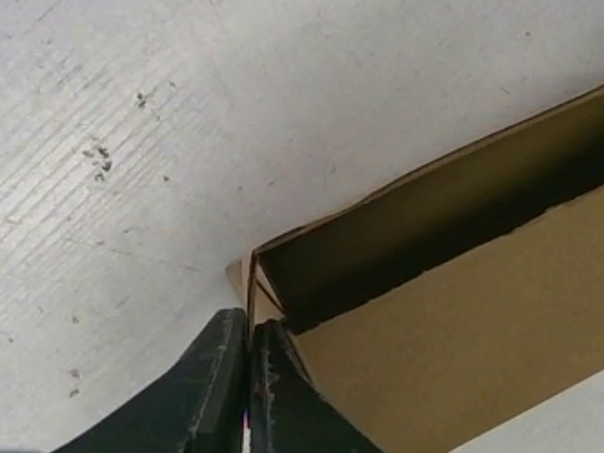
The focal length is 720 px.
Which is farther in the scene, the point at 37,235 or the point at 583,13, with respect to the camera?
the point at 583,13

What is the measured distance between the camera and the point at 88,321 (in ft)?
0.819

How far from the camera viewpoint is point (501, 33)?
0.901 ft

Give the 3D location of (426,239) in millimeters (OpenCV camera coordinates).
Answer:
(45, 5, 265)

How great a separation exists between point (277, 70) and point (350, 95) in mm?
28

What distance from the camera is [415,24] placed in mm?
268

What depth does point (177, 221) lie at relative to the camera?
25.4 cm

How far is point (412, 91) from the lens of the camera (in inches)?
10.58

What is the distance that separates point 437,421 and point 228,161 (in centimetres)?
12.5

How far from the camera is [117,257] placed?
0.822 ft

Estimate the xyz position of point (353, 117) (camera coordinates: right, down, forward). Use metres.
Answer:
(0.019, -0.040, 0.265)

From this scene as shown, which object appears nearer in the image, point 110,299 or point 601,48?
point 110,299

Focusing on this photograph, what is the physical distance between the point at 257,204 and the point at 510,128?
10.0 centimetres

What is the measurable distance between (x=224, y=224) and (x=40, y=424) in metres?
0.097

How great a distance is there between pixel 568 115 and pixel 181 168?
14.6 cm

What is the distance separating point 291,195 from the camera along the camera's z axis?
26.2 centimetres

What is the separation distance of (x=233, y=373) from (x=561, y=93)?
0.713ft

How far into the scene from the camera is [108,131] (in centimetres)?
24.8

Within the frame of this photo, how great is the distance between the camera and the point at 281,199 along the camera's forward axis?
0.857ft

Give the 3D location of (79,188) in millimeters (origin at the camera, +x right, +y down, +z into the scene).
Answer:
(-78, -13, 247)

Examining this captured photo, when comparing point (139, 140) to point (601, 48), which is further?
point (601, 48)
